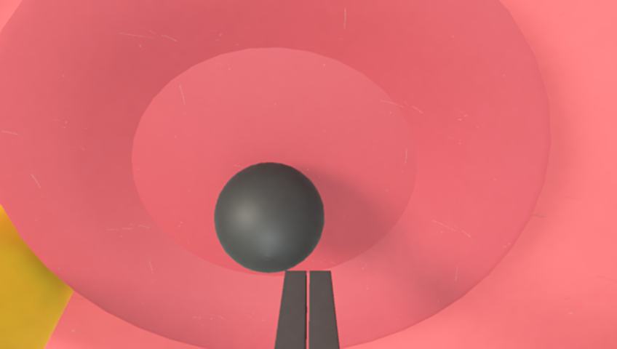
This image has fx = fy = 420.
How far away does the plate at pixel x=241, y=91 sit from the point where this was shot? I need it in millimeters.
157
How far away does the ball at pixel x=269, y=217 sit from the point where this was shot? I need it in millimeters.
144
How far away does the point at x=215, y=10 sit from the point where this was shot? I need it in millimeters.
133
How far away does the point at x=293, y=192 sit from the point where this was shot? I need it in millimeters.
149
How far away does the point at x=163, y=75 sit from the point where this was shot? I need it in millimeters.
151
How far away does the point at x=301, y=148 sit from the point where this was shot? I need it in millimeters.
172
